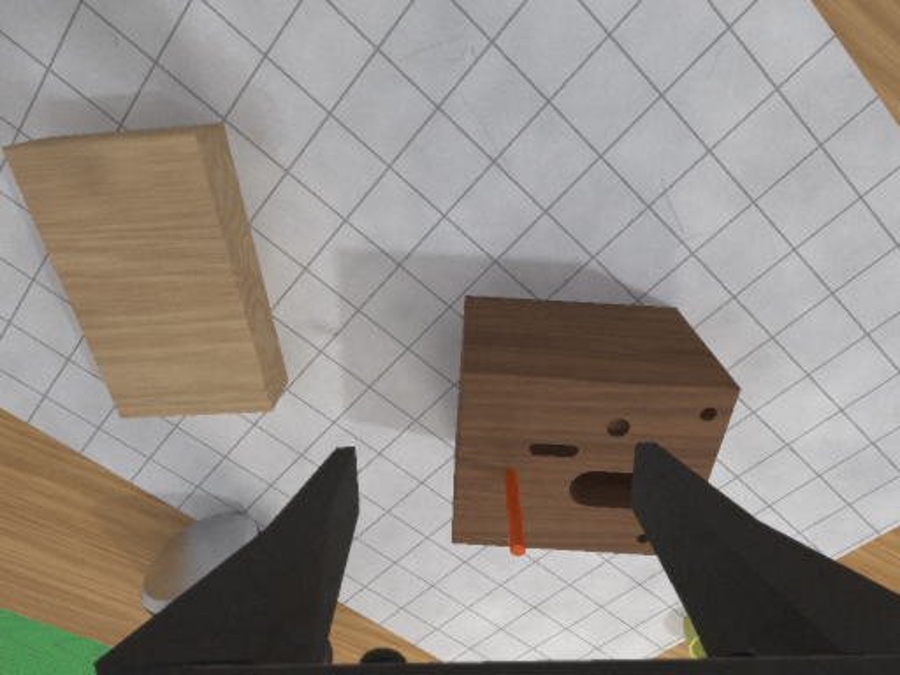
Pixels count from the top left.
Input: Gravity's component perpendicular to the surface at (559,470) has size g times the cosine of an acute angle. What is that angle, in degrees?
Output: 0°
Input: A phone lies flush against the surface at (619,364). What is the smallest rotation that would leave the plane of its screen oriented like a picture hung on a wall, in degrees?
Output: 0°
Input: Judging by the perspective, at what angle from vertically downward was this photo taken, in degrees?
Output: 28°
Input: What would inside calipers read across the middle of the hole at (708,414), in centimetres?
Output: 0.6 centimetres
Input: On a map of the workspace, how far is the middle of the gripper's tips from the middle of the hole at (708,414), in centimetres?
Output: 9.0 centimetres
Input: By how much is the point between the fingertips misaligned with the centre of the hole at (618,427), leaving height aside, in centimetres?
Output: 6.5 centimetres
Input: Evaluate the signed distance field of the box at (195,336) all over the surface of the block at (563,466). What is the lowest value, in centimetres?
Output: 8.9 centimetres
